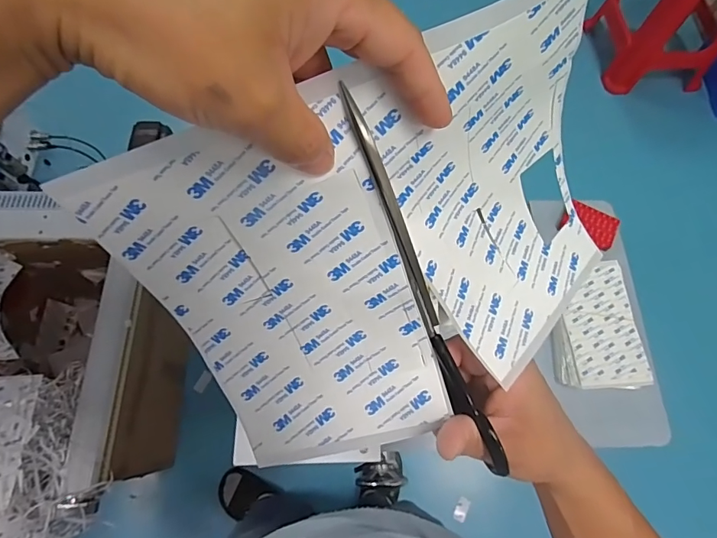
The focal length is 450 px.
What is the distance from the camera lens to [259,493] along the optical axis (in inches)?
50.44

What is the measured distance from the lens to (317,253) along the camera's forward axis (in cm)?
23.4

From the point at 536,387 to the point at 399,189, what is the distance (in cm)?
16.1

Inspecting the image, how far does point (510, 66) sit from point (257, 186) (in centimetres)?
13.2

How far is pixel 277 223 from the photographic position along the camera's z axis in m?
0.218

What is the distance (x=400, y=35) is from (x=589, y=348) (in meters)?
0.825

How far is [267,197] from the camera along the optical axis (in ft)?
0.674

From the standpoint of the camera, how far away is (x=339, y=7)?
13.9 cm

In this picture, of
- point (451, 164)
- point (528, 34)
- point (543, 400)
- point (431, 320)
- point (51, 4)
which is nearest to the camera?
point (51, 4)

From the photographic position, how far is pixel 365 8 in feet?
0.476

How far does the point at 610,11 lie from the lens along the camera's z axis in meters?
1.682

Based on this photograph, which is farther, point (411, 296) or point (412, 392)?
point (412, 392)

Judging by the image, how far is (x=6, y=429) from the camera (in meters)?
0.829

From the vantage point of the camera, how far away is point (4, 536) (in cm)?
77.6

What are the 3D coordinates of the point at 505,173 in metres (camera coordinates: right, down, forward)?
(0.090, -0.058, 0.267)

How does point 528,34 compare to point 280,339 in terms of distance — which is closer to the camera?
point 528,34

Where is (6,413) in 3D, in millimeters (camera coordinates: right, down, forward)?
(-615, 250, 835)

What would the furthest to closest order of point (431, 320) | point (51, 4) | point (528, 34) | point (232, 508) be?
point (232, 508)
point (431, 320)
point (528, 34)
point (51, 4)

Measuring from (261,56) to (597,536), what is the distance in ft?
1.182

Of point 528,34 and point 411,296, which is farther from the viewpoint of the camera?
point 411,296

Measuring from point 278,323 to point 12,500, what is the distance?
83.1cm

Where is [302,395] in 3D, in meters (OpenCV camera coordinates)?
(-0.034, 0.077, 0.288)

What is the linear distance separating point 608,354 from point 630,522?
1.915 ft
